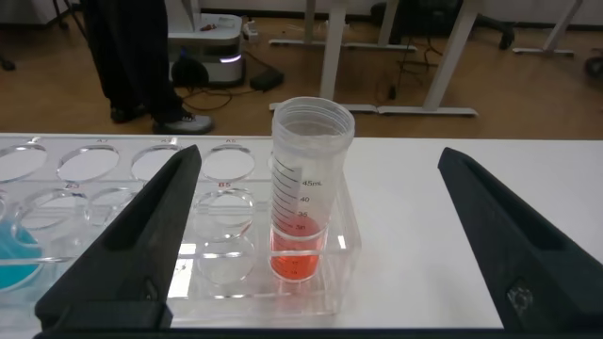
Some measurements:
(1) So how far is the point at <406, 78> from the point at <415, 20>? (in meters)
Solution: 0.95
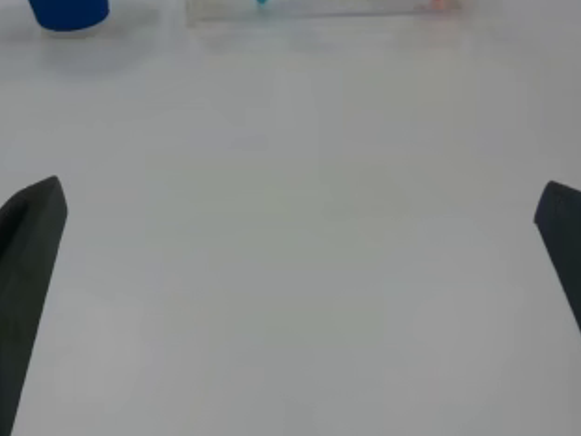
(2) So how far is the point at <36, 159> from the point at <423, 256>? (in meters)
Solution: 0.23
